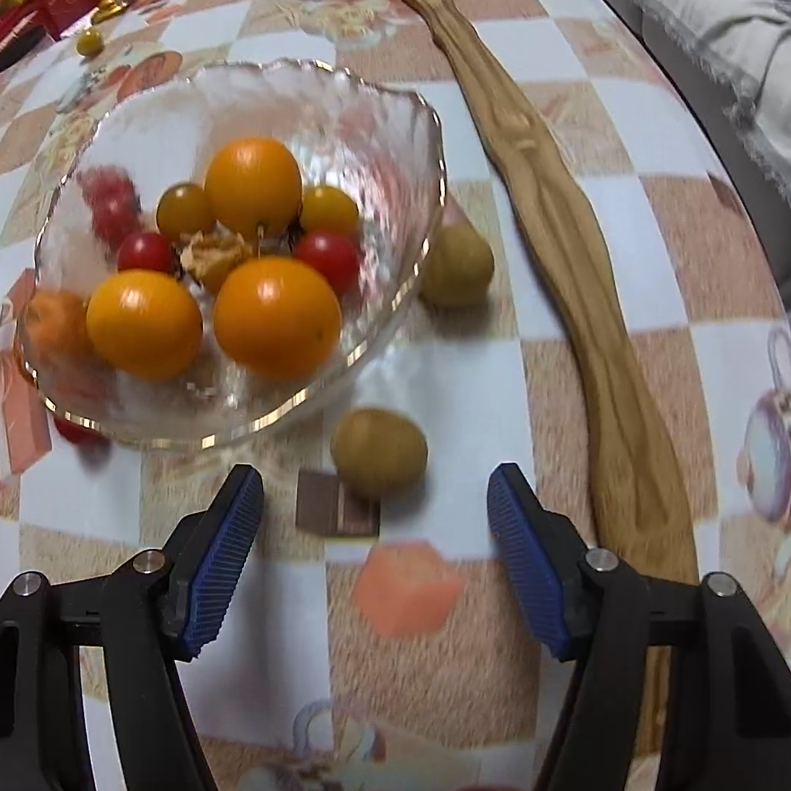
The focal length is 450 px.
Carrying the wooden back scratcher to the red tomato at (x=330, y=253) means a horizontal move to the left in the frame.
Which way the wooden back scratcher moves to reach the tan round fruit at (x=378, y=449), left or right in the image: left.
Toward the wooden back scratcher, the red tomato at (x=330, y=253) must move in the image in this vertical direction: down.
For the tan round fruit at (x=378, y=449) versus the red tomato at (x=330, y=253) in the camera frame, the vertical direction is down.
